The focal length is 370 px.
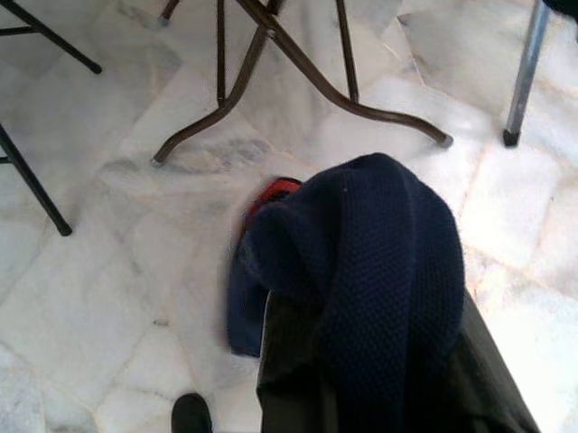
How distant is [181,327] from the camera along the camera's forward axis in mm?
694

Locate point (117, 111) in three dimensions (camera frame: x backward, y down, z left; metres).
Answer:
(-0.865, -0.245, 0.411)

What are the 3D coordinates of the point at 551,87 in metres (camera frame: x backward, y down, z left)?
(-0.764, -0.266, -0.545)

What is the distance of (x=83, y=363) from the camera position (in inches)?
27.36

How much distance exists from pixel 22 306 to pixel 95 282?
160mm

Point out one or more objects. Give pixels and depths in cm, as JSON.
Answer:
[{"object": "dark knit garment", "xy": [360, 271], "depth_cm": 5.5}]

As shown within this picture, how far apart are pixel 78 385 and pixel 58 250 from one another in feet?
0.91

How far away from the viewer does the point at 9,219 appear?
0.81 metres

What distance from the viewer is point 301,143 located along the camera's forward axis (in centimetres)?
78.3

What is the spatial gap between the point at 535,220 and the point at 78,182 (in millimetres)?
952

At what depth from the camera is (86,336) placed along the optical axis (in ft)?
2.33

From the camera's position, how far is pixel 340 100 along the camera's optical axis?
2.007 ft

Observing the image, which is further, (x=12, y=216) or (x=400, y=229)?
(x=12, y=216)

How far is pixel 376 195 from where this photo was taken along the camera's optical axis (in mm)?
62

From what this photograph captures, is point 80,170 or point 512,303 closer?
point 512,303

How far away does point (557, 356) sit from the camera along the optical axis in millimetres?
614

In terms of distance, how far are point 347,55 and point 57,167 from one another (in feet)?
2.27

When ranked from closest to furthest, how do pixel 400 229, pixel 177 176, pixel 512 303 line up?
pixel 400 229
pixel 512 303
pixel 177 176
